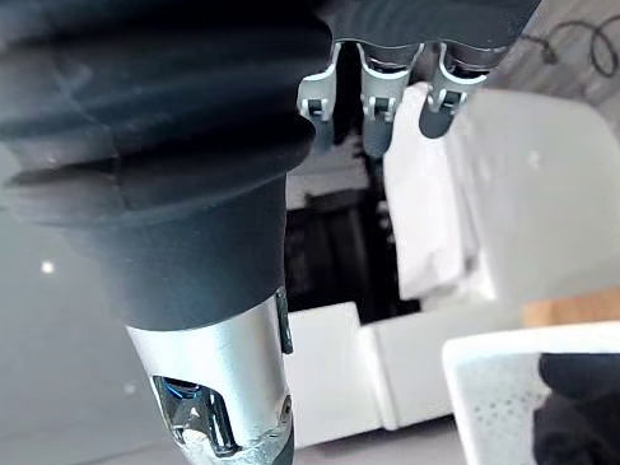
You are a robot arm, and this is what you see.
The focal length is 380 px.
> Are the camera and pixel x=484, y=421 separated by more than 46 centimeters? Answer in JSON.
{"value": false}
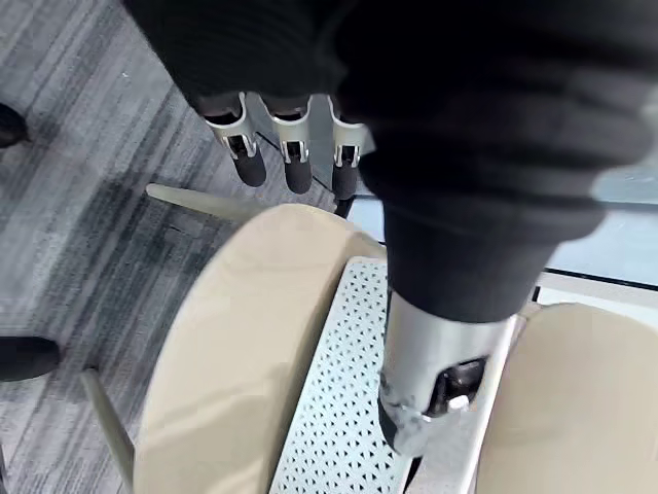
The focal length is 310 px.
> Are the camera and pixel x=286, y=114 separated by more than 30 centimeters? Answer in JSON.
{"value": false}
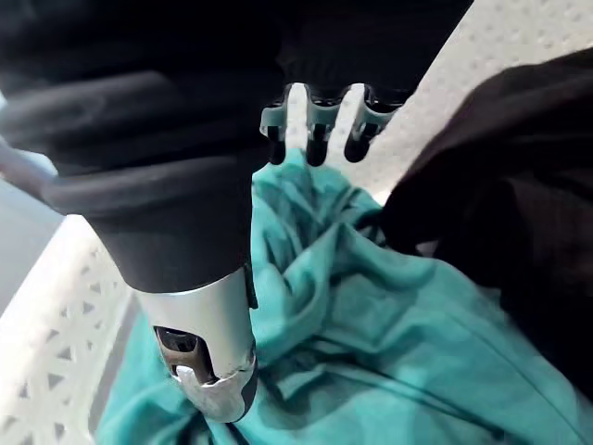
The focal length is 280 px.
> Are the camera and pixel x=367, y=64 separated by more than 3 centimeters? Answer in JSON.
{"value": true}
